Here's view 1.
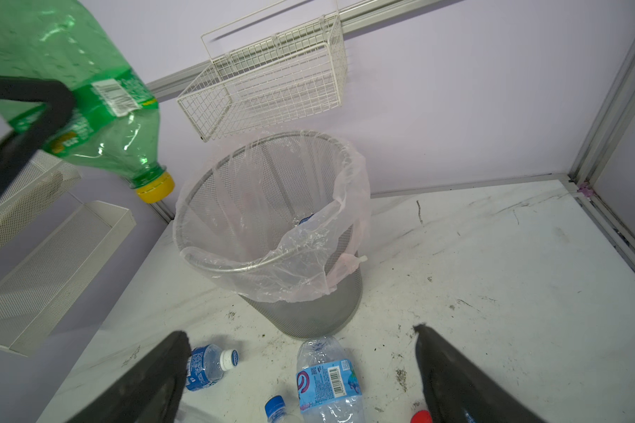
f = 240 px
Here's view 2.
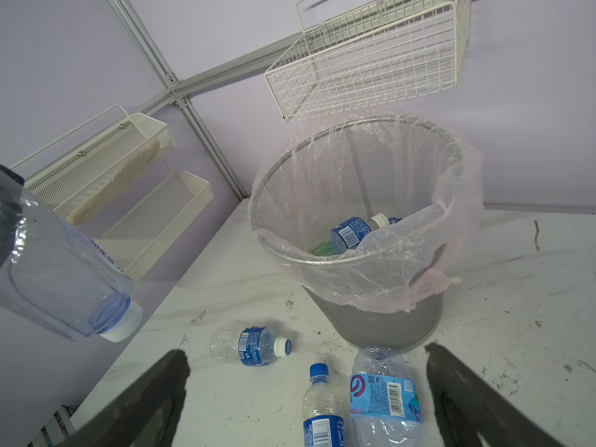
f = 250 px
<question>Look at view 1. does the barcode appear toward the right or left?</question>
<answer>Left</answer>
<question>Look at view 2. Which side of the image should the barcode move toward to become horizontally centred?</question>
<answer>Left</answer>
